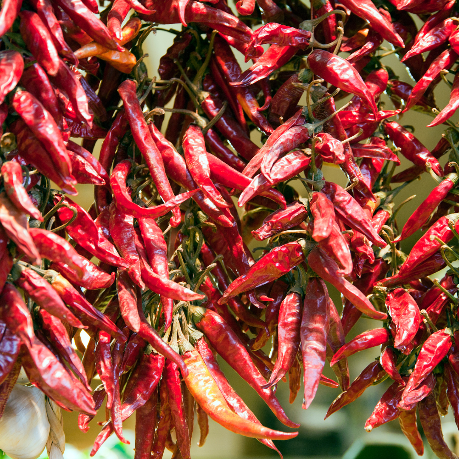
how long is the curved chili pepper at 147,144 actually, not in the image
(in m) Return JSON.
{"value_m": 0.095}

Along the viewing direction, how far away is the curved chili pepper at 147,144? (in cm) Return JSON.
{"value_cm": 42.7}

